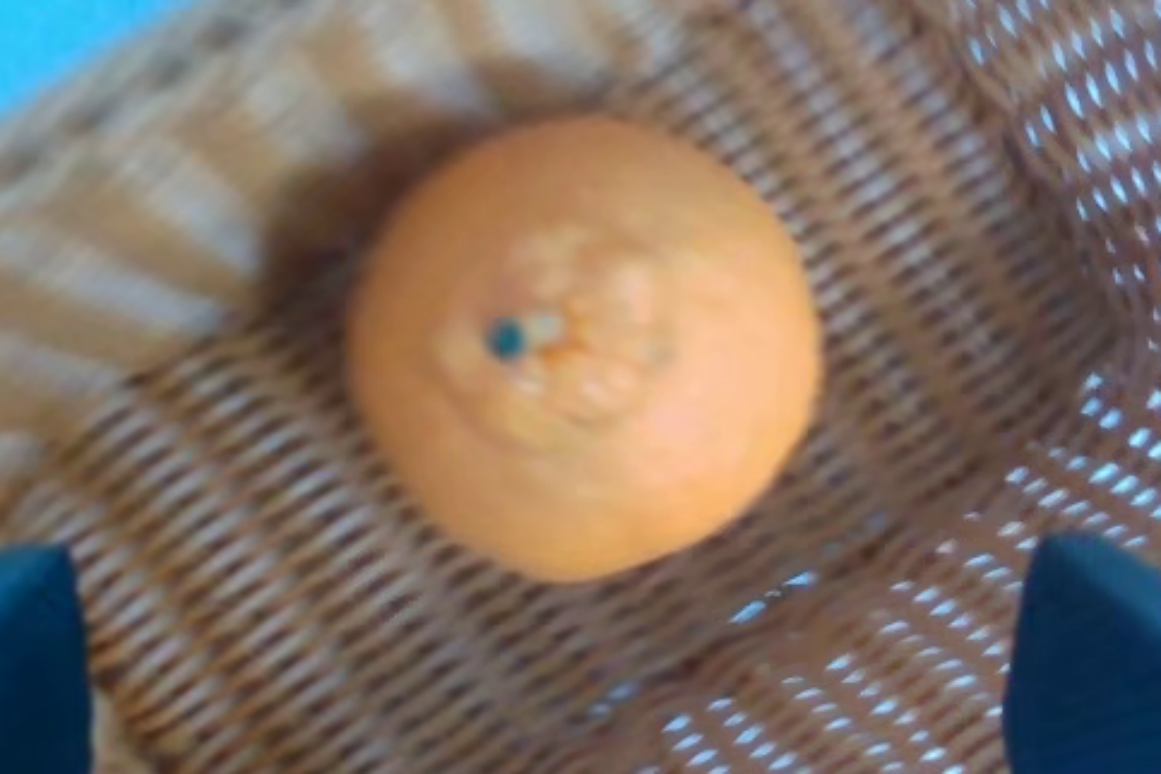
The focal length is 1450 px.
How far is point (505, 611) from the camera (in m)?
0.319
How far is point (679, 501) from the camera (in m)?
0.259
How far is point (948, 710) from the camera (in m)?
0.291
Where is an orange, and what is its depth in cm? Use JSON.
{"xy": [587, 332], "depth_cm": 24.9}
